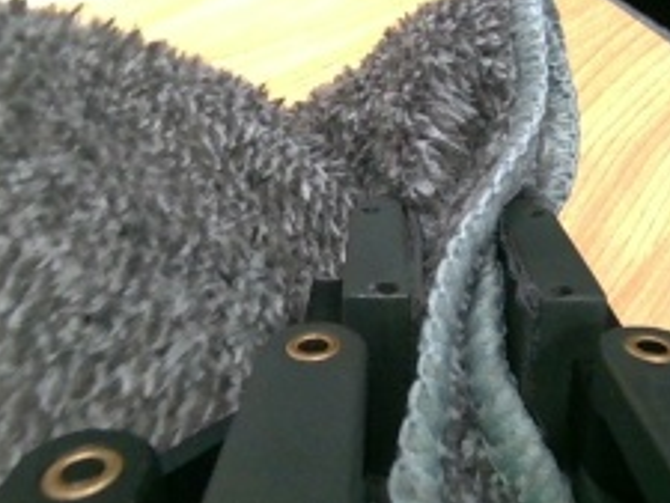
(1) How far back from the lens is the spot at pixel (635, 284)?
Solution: Approx. 0.234 m
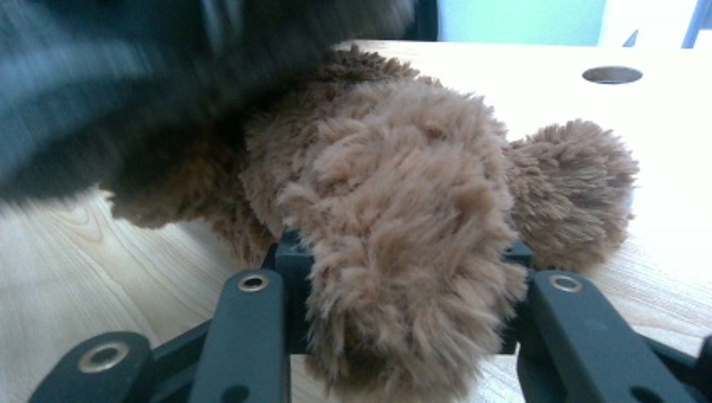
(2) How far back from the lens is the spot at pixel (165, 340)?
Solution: Approx. 0.196 m
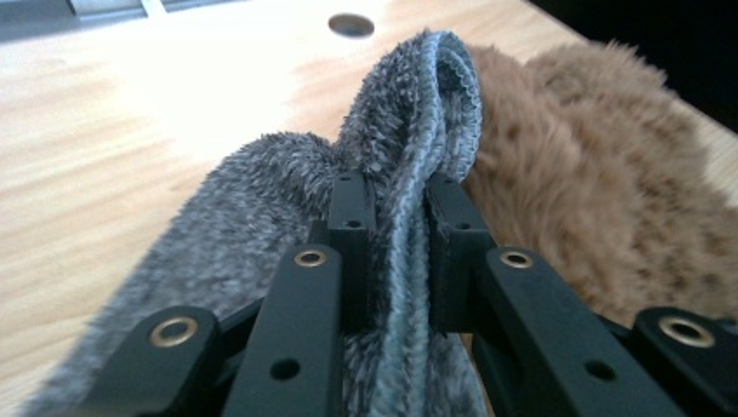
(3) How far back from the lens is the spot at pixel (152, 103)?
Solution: Approx. 0.298 m
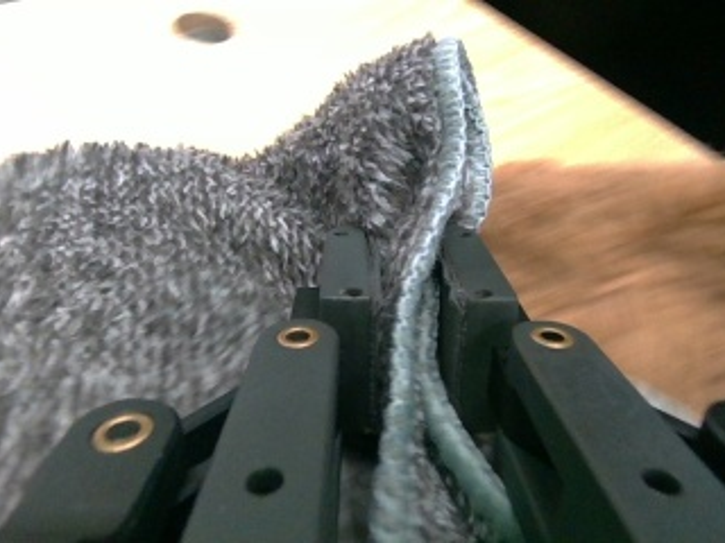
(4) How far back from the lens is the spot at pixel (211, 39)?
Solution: Approx. 0.373 m
